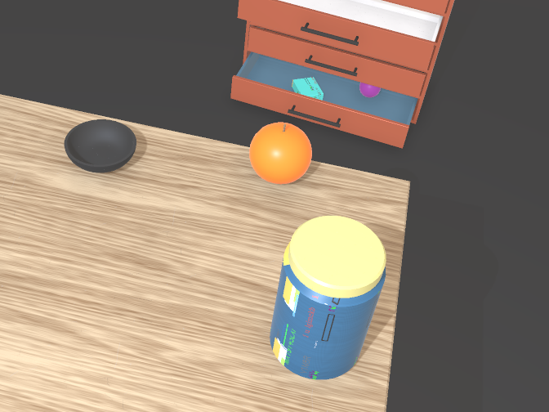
The nearer to the camera, of the bowl @ (100, 145) and point (11, 326), is point (11, 326).
Between the jar @ (327, 296) and point (270, 213), the object deeper in the scene is point (270, 213).
As far as I can tell, point (153, 378) is 68.9 cm from the camera.
The camera is separated from point (310, 270) by 61.6 cm.
In this image, the depth of point (360, 311) is roughly 63.4 cm.
Point (350, 223) appears at a camera distance of 65.7 cm.
